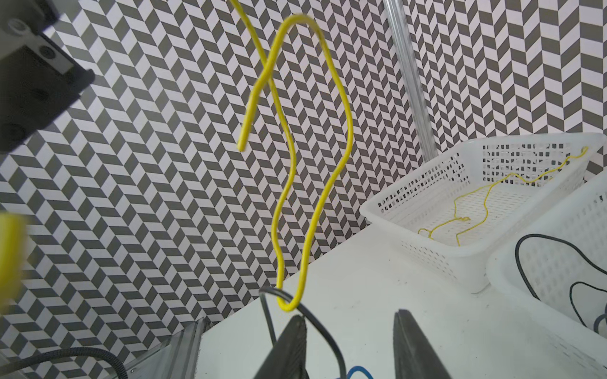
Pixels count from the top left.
the point at [370, 273] distance from lens	18.2 inches
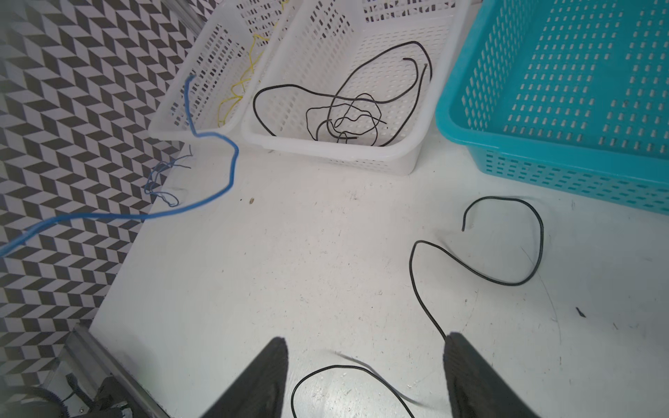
the point at [120, 94] distance from lens	21.1 inches
